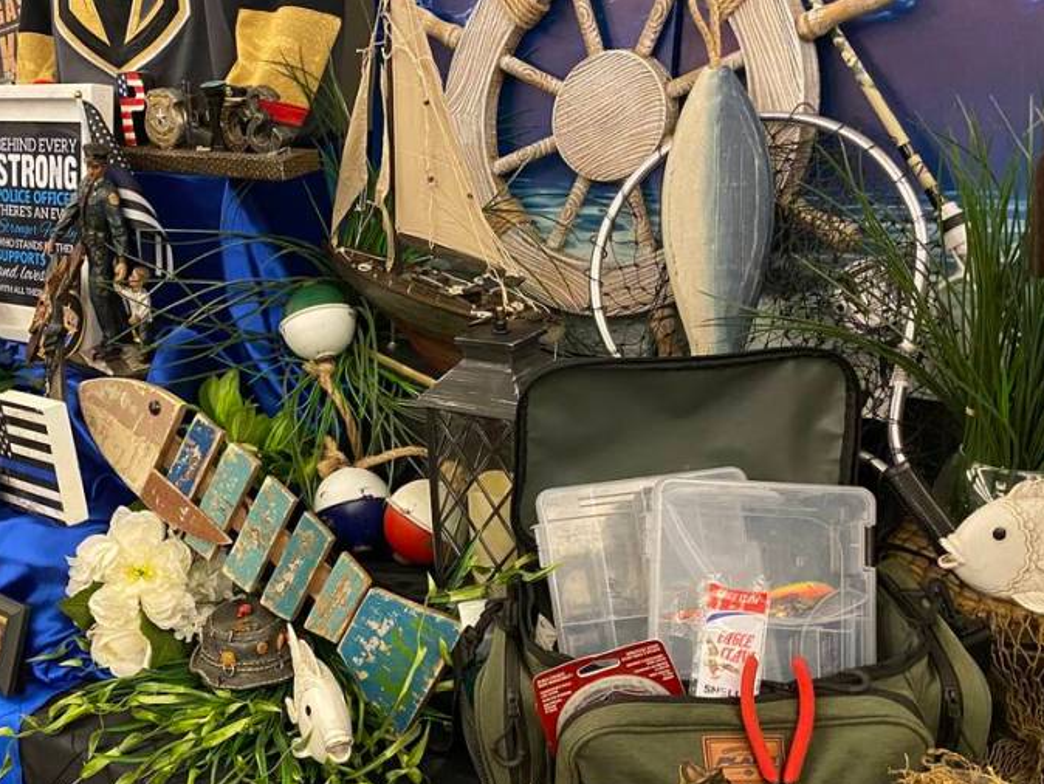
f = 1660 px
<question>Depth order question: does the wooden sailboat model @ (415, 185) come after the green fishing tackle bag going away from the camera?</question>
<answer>yes</answer>
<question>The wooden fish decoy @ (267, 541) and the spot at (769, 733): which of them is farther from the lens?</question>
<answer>the wooden fish decoy @ (267, 541)</answer>
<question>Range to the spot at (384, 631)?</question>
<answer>1.70m</answer>
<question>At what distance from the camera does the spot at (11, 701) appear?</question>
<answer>1.92m</answer>
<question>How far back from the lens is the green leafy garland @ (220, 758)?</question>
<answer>1.74m</answer>
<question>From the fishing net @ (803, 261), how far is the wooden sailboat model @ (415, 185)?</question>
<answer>0.43m</answer>
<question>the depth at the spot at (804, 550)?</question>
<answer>1.54m</answer>
